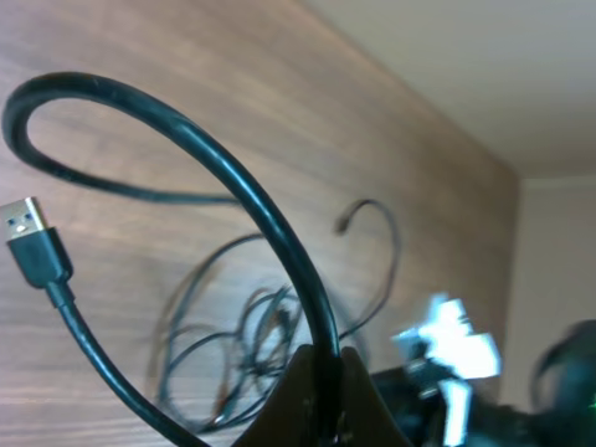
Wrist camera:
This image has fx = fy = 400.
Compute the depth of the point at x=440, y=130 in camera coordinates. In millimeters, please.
The point at x=440, y=130 sits about 770 millimeters away.
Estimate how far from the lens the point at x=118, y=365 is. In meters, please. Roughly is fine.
0.42 meters from the camera.
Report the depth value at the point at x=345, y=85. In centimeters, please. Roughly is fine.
62 centimeters or so.
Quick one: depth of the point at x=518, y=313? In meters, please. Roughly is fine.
Somewhere near 0.93 meters.
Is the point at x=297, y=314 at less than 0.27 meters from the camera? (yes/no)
no
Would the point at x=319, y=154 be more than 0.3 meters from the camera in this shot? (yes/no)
yes
